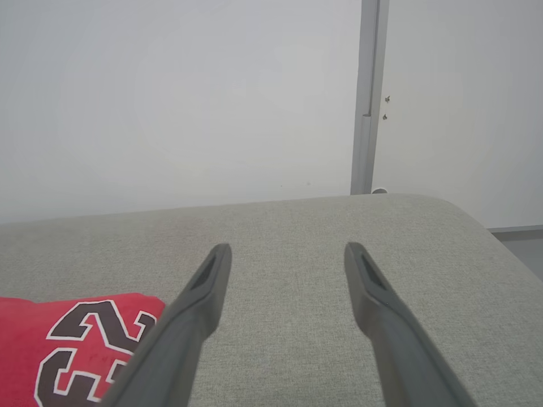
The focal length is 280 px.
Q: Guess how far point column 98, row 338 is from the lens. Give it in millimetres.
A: 225 mm
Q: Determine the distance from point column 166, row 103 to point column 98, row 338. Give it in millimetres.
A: 473 mm
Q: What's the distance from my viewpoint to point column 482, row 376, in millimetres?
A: 211 mm
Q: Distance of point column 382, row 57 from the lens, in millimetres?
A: 568 mm
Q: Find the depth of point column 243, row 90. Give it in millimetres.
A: 568 mm
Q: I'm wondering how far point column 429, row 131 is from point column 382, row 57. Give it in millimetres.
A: 219 mm
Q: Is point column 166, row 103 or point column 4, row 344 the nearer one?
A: Point column 4, row 344
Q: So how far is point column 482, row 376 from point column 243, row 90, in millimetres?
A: 561 mm
